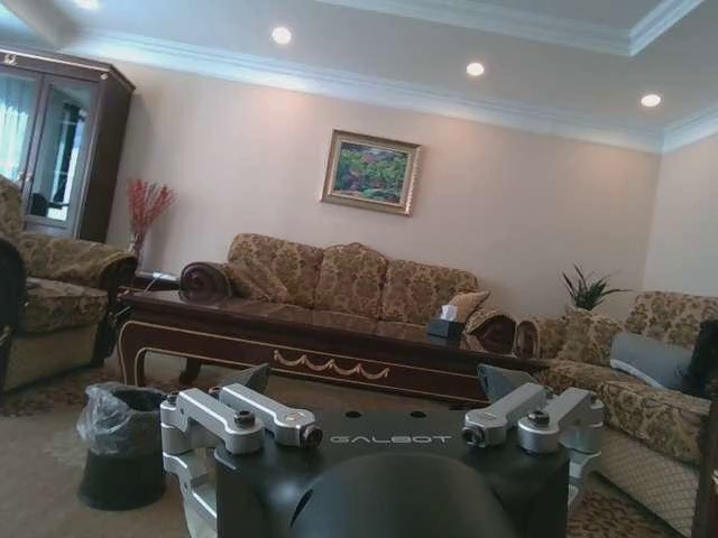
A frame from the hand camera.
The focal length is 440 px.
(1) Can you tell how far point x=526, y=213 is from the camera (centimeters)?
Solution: 386.3 cm
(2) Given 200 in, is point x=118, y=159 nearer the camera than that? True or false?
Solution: true
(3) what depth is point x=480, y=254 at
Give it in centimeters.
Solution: 383.6 cm
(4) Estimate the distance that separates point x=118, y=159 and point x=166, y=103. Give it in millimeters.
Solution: 639 mm
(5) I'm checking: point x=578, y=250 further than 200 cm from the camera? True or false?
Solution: true
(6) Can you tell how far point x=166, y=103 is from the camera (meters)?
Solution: 3.793 m
